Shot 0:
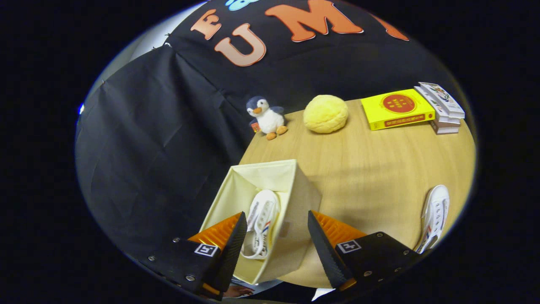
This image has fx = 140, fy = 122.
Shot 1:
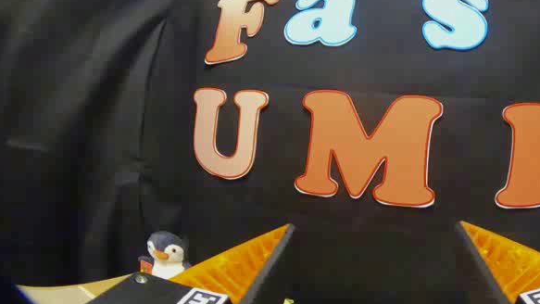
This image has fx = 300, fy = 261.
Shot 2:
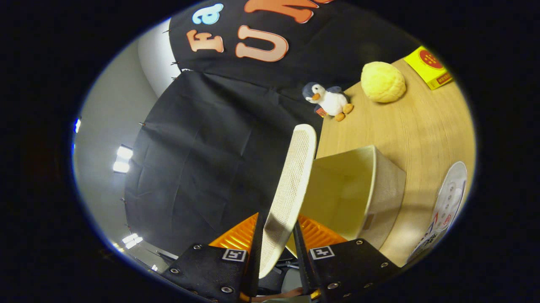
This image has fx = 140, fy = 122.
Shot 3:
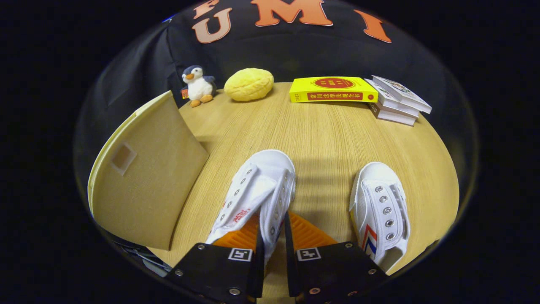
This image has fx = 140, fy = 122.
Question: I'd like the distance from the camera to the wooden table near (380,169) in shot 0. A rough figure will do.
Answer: Around 11 inches.

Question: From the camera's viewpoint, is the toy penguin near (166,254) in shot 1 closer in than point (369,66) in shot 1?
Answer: Yes.

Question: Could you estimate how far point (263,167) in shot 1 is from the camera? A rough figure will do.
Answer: Around 36 inches.

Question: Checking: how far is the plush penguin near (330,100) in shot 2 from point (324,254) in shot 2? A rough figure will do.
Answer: Around 23 inches.

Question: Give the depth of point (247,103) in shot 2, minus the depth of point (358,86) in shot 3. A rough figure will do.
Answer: 23 inches.

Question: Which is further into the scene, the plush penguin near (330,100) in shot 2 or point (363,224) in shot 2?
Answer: The plush penguin near (330,100) in shot 2.

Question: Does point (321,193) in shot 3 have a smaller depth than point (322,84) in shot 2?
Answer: Yes.

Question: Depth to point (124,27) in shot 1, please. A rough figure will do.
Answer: Around 39 inches.

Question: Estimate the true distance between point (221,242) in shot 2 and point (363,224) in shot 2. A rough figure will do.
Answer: Around 7 inches.

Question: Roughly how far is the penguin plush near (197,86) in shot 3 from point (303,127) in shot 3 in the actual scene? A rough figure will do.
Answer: Around 19 inches.

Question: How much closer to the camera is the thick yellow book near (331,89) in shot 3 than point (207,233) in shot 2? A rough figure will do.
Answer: 11 inches.

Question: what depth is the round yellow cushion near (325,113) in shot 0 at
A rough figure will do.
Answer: Around 16 inches.

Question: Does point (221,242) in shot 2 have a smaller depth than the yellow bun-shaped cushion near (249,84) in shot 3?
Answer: Yes.

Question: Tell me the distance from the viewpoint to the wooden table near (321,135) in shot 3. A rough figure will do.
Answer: Around 11 inches.

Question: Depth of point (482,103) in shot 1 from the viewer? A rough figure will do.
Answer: Around 25 inches.

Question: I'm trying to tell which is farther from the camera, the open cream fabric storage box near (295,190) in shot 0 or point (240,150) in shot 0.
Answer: Point (240,150) in shot 0.

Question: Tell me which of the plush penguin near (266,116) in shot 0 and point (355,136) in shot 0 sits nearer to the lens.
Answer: Point (355,136) in shot 0.

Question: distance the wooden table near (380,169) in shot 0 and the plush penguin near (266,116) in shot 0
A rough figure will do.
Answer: Around 19 inches.

